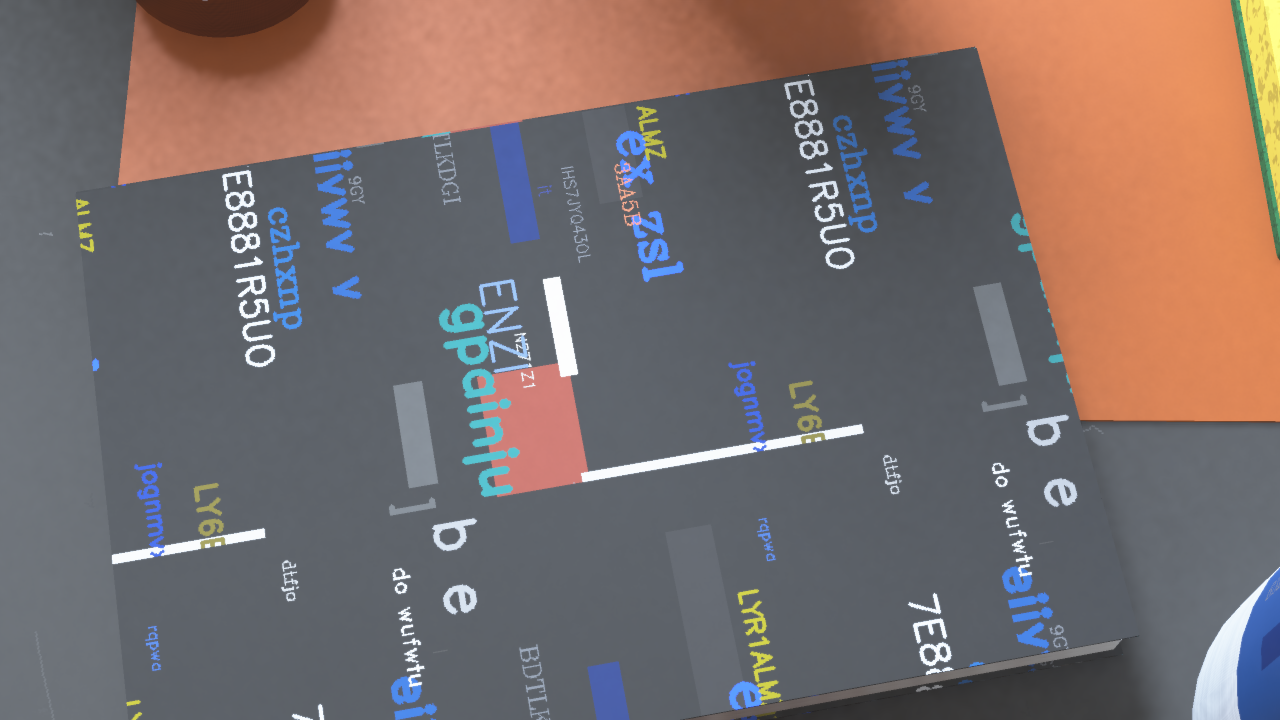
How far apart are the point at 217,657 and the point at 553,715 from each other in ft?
0.256

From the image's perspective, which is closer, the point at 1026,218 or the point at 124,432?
the point at 124,432

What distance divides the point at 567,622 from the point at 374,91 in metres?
0.159

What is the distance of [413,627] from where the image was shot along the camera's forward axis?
49.7 cm

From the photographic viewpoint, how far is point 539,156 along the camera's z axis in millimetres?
542

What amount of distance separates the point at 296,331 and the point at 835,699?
0.156m

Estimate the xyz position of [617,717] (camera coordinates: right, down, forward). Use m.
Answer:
(-0.005, 0.081, 0.490)

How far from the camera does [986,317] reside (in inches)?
20.74

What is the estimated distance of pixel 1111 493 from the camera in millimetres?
531

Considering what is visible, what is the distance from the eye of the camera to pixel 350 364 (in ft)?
1.710

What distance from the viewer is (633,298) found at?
52.8 cm

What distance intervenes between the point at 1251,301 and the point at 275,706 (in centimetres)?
26.2

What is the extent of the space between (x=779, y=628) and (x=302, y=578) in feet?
0.364

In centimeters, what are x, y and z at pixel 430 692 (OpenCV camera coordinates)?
(-4.8, 7.6, 49.2)

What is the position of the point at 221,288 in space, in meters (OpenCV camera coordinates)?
(-0.102, -0.017, 0.528)

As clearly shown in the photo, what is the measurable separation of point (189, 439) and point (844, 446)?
15.6 centimetres

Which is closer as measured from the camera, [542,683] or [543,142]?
[542,683]

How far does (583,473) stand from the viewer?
20.13 inches

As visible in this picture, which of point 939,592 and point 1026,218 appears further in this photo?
point 1026,218

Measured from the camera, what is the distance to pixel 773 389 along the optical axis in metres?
0.520

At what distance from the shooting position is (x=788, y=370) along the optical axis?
521mm
